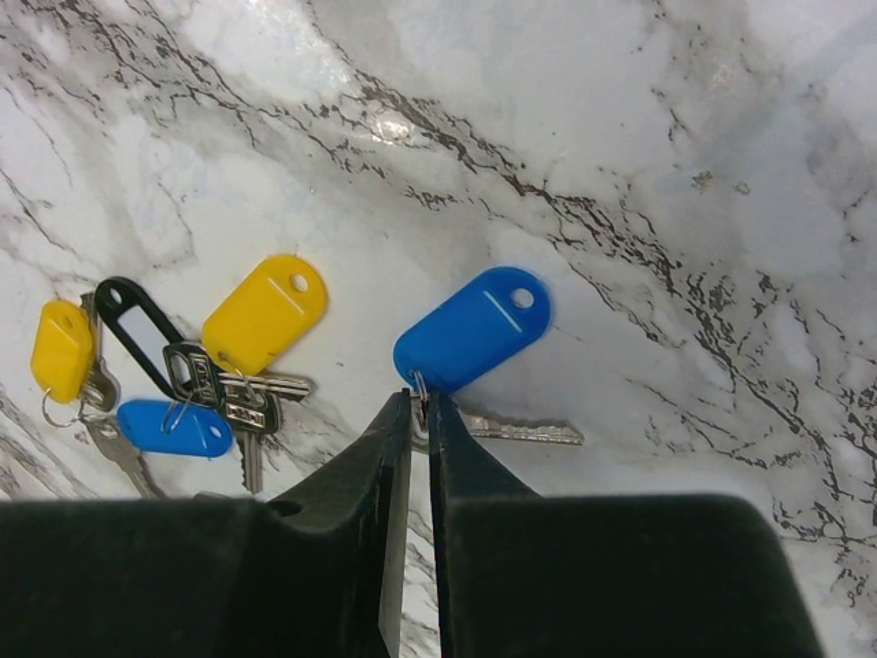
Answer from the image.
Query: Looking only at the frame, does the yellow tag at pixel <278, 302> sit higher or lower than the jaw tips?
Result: higher
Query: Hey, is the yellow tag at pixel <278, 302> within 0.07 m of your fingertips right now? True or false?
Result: true
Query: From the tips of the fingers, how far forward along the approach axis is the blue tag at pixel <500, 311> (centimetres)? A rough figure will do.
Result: 1
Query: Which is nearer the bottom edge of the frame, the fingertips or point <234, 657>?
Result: point <234, 657>
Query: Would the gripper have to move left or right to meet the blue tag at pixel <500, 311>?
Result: right
